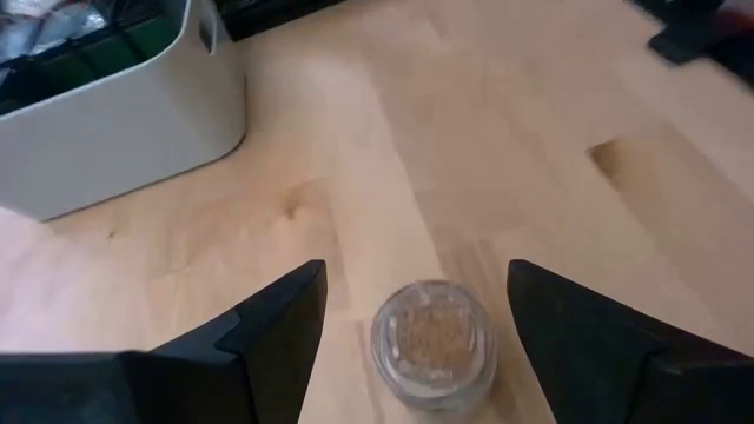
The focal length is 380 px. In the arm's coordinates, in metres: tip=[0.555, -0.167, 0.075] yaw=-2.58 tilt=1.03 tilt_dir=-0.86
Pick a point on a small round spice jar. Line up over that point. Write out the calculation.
Small round spice jar: at (432, 337)
Going straight down, the gripper lands at: (423, 304)
Gap right in the picture: about 0.002 m
Gap up in the picture: about -0.010 m
Picture right, in the arm's axes = (cos(yaw), sin(yaw)) = (cos(-2.58), sin(-2.58)) = (-0.846, -0.533)
Picture up, in the arm's axes = (-sin(yaw), cos(yaw)) = (0.533, -0.846)
Move = gap right * picture right + gap up * picture up = 0.002 * (-0.846, -0.533) + (-0.010) * (0.533, -0.846) = (-0.007, 0.007) m
New position = tip + move = (0.555, -0.167) + (-0.007, 0.007) = (0.548, -0.160) m
Length of the move = sqrt((-0.007)^2 + 0.007^2) = 0.010 m
Lined up to begin with (within 0.02 m)? 0.010 < 0.02, so yes
